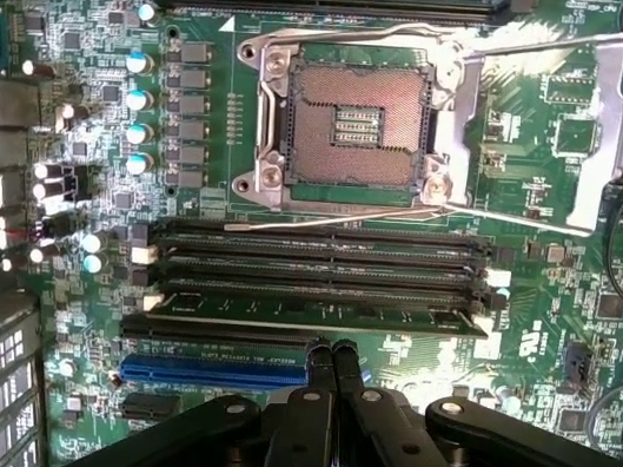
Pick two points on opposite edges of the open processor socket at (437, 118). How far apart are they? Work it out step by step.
Physical span ≈ 7.3 cm
Edge pixels: (433, 208), (442, 28)
Apparent span = √((442 - 433)² + (208 - 28)²) = 180 px
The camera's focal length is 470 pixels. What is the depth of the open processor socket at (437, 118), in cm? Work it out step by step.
Distance from the camera = focal length · physical span / apparent span = 470 · 7.3 / 180 = 19.1 cm
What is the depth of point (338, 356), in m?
0.14
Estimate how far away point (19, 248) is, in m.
0.21
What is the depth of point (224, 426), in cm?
9.2
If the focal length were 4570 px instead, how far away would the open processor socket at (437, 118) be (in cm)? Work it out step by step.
Distance from the camera = focal length · physical span / apparent span = 4570 · 7.3 / 180 = 185.3 cm
